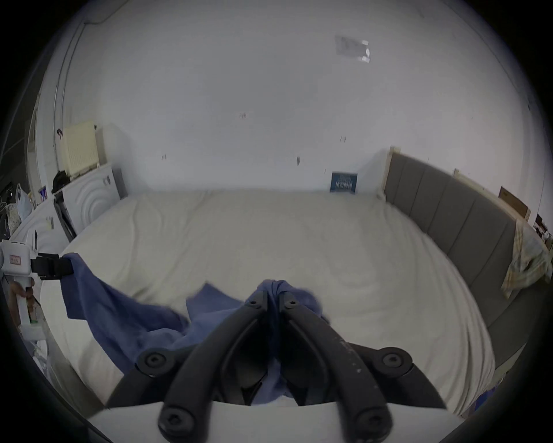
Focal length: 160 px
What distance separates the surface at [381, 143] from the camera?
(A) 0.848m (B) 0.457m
(A)
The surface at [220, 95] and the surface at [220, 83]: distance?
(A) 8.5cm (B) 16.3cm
(A)
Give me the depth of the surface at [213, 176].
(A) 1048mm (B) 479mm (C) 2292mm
(A)
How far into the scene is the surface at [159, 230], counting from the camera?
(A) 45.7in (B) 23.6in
(B)
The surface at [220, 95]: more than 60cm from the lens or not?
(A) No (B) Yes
(B)
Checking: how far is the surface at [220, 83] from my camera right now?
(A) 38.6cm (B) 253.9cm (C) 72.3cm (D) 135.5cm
(C)
